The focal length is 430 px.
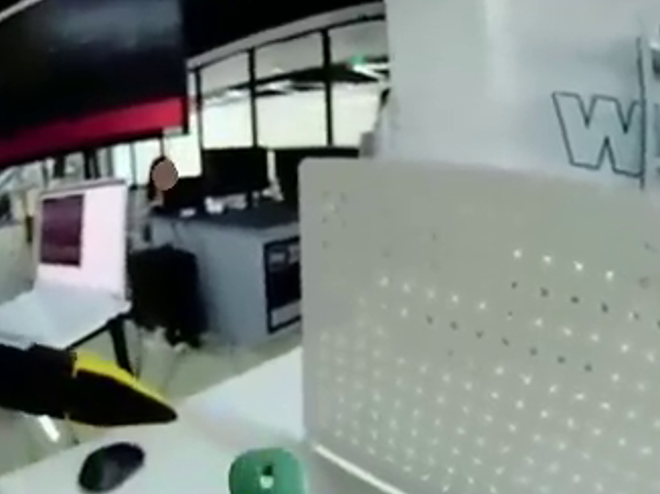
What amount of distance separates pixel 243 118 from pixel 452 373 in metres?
4.756

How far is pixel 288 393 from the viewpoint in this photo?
0.664 metres

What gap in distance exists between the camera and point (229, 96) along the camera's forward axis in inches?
188.47

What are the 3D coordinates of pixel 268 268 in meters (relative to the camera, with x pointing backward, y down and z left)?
(-2.428, 0.120, 0.350)

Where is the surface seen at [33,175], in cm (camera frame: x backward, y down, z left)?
(-366.6, -87.2, 301.9)

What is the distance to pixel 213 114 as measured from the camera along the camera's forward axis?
500.8 cm

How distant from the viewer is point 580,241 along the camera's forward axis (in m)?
0.284

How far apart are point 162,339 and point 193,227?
0.769 meters

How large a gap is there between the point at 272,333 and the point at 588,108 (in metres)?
2.422

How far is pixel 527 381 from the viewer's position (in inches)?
12.84

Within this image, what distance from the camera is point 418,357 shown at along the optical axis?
399 mm

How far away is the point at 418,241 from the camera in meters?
0.380

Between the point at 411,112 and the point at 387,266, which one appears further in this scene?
the point at 411,112

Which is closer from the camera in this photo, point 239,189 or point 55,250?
point 55,250

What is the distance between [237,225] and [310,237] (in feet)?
6.807

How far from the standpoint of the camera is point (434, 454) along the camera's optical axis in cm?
39.9

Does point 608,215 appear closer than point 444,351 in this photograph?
Yes

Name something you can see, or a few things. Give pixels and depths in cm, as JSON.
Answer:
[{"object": "black computer mouse", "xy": [110, 464], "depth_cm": 43.4}, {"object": "plate", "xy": [527, 377], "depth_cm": 32.6}, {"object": "green hook", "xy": [268, 480], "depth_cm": 11.8}]
